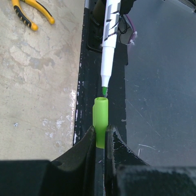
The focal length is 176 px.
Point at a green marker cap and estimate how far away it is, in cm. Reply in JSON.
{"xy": [101, 118], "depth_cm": 13.9}
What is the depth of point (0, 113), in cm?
27.6
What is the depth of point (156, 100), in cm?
45.3
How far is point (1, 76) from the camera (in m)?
0.296
